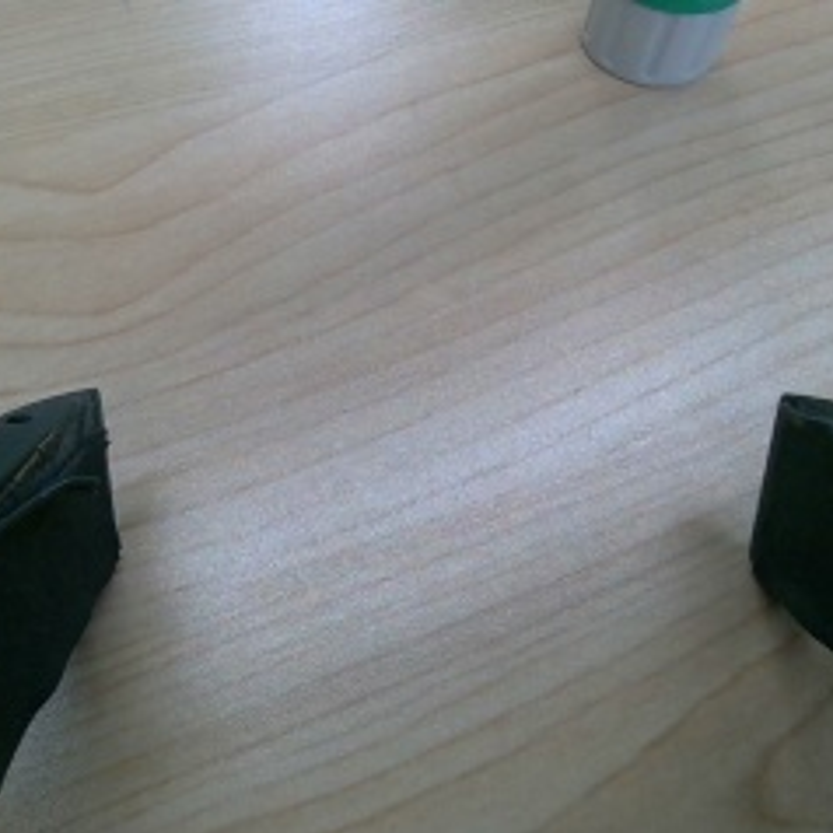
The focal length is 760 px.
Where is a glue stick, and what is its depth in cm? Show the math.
Location: (659, 36)
Opposite edges: (582, 43), (722, 43)
Size in the image = 722 - 582 = 140 px
Actual size: about 2.4 cm
Depth = focal length * actual size / size in the image = 760 * 2.4 / 140 = 13.0 cm
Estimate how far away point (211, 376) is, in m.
0.11
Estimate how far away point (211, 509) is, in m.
0.10
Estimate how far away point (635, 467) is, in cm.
10.5
